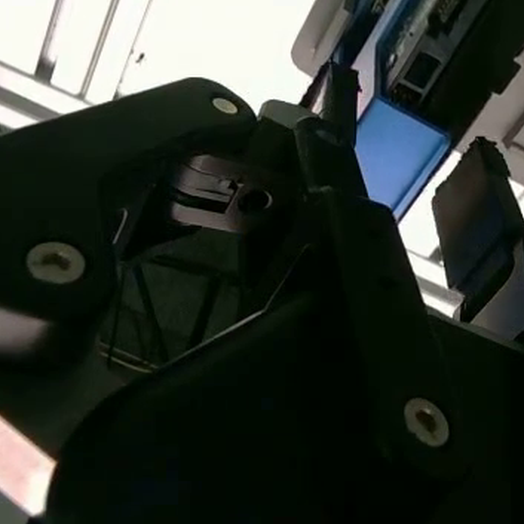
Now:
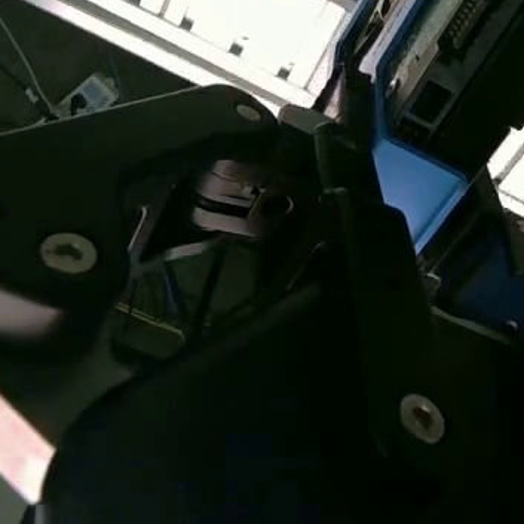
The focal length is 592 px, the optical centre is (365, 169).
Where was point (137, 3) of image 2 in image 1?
[47, 80]
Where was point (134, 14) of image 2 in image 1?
[44, 94]
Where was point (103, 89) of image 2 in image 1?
hidden
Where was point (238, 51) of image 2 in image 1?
hidden
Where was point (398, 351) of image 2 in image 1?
on the gripper
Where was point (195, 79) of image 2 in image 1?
hidden
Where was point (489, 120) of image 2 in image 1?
moved
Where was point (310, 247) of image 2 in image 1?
on the gripper
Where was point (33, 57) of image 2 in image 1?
hidden
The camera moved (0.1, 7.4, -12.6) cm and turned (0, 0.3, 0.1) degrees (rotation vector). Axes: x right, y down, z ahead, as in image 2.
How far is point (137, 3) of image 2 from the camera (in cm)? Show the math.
Same point in image 1: (47, 80)
Lens distortion: small
With the camera's turn undone = (47, 80) rotated by (0, -0.3, -0.1) degrees = (43, 80)
Parallax in x = 43 - 137 = -94 px
Pixels from centre = 43 - 365 = -322 px
Depth = (focal length * move right - pixels from centre * move ahead) / parallax = (592 * 0.1 - (-322) * (-12.6)) / (-94) = (59.2 - 4057.2) / (-94) = -3998 / (-94) = 42.5 cm
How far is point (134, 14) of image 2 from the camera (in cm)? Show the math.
Same point in image 1: (44, 94)
Lens distortion: small
With the camera's turn undone = (44, 94) rotated by (0, -0.3, -0.1) degrees = (40, 94)
Parallax in x = 40 - 134 = -94 px
Pixels from centre = 40 - 365 = -325 px
Depth = (focal length * move right - pixels from centre * move ahead) / parallax = (592 * 0.1 - (-325) * (-12.6)) / (-94) = (59.2 - 4095) / (-94) = -4035.8 / (-94) = 42.9 cm
